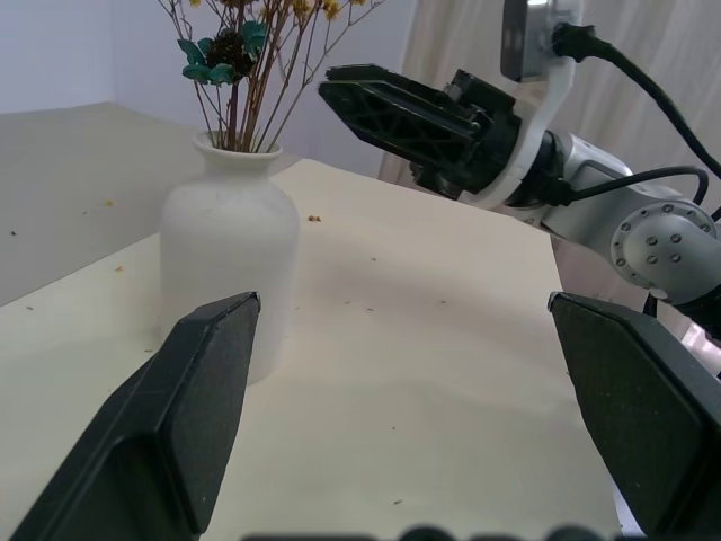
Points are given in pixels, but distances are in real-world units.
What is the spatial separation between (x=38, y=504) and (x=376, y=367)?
27.0 centimetres

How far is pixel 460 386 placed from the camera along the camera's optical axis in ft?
1.020

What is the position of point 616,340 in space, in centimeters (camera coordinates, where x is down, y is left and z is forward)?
(1.2, -4.5, 7.8)

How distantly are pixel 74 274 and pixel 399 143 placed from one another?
11.02 inches

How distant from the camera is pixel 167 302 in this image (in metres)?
0.242

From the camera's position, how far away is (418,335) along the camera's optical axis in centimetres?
35.7

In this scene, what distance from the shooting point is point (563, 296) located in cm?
9.9

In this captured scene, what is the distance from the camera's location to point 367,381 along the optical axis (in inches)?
11.81

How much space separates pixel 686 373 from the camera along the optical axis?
0.216 ft

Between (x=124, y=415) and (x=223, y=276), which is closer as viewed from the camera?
(x=124, y=415)

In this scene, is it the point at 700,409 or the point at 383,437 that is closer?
the point at 700,409

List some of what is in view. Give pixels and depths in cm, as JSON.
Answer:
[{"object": "rounded vase", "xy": [231, 254], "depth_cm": 22.3}]

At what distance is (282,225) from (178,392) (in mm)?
182

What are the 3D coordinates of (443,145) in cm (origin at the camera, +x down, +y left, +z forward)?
(-6.4, -4.2, 22.4)

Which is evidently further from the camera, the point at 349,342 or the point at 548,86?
the point at 349,342

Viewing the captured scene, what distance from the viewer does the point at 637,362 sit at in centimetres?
7.2

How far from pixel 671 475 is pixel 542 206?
0.747ft

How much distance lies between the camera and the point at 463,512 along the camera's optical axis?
0.744ft
